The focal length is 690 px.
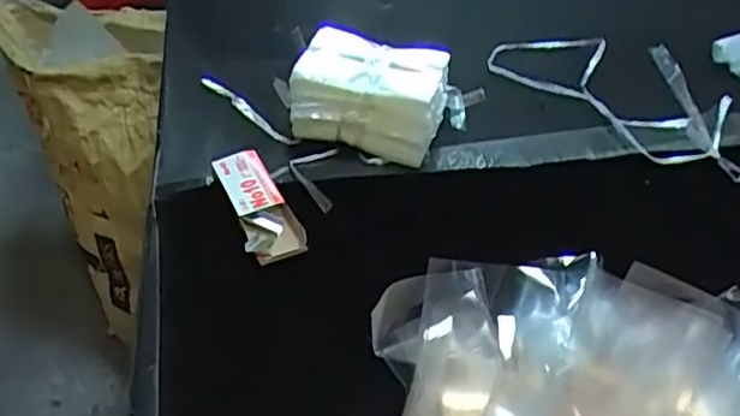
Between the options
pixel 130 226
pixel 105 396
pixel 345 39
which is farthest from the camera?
pixel 105 396

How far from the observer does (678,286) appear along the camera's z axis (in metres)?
0.298

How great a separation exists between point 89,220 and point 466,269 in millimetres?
814

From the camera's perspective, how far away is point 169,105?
0.544m

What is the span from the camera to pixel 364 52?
47.6 cm

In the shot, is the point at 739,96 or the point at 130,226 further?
the point at 130,226

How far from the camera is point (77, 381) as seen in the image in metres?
1.150

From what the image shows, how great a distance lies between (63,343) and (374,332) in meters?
1.076

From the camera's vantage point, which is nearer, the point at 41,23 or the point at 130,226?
the point at 130,226

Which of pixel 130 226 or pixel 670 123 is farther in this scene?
pixel 130 226

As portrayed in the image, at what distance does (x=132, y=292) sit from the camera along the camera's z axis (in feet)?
3.311

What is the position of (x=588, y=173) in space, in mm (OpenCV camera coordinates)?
(152, -24, 481)

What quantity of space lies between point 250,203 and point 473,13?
0.377m

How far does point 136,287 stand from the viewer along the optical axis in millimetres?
991

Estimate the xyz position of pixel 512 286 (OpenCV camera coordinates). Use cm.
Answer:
(6.5, 3.6, 31.5)

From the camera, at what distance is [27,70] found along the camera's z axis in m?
0.906

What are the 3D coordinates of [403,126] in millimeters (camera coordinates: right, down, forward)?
(21, -52, 443)

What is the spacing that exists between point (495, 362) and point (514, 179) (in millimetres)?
186

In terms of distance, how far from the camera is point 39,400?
3.724ft

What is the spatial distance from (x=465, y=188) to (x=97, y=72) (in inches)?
24.50

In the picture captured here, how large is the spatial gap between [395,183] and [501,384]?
17.5cm

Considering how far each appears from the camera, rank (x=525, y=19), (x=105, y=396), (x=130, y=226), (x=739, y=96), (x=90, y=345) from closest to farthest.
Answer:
1. (x=739, y=96)
2. (x=525, y=19)
3. (x=130, y=226)
4. (x=105, y=396)
5. (x=90, y=345)

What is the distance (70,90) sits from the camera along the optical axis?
0.882 metres
